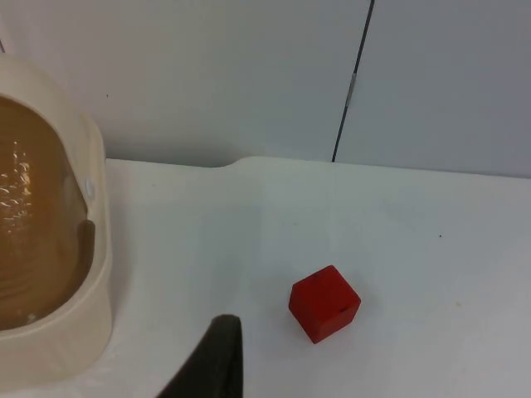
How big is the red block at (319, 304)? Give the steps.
Real size ≈ 6.6 cm
Edges: (298, 320), (348, 284)
Size in pixels = √((348 - 298)² + (320 - 284)²) = 62 px
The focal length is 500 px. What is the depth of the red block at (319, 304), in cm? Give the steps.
Distance = focal length × real size / size in pixels = 500 × 6.6 / 62 = 53.2 cm
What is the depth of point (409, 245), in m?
0.619
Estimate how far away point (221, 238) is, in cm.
60.8
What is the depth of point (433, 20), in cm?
52.3
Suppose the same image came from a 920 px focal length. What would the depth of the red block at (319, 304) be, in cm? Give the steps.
Distance = focal length × real size / size in pixels = 920 × 6.6 / 62 = 97.9 cm
